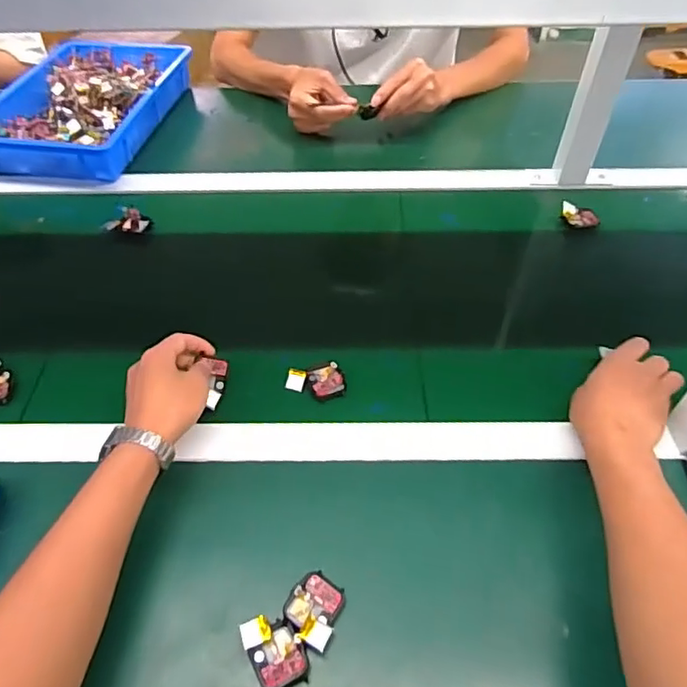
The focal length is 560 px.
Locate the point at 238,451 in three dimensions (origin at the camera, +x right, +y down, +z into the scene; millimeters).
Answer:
(-99, 102, 522)

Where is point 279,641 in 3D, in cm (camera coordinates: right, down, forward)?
(-4.8, 22.4, 41.6)

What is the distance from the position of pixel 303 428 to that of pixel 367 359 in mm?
100

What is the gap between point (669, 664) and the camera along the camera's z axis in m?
0.322

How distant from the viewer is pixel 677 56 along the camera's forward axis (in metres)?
2.177

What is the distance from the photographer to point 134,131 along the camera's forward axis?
2.685 feet

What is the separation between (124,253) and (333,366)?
35.5 centimetres

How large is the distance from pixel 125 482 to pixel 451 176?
632mm

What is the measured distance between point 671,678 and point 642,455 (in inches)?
6.65

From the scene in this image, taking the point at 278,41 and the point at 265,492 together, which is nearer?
the point at 265,492

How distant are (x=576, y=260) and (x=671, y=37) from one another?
1.959m

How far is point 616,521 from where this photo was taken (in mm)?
407

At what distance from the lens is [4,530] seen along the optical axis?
0.485m

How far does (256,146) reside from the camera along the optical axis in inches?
36.21

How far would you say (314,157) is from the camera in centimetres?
89.6

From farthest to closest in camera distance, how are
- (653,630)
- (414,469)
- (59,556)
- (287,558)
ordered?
(414,469) → (287,558) → (59,556) → (653,630)

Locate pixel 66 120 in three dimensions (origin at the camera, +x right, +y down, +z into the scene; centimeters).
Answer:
(-41.7, -33.6, 83.1)

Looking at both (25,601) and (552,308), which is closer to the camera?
(25,601)

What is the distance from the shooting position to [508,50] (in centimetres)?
95.7

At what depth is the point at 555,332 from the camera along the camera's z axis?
912mm

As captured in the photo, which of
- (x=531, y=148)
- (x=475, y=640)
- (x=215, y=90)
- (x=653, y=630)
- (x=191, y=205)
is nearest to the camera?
(x=653, y=630)

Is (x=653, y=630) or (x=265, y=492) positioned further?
(x=265, y=492)

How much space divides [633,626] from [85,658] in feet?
1.176
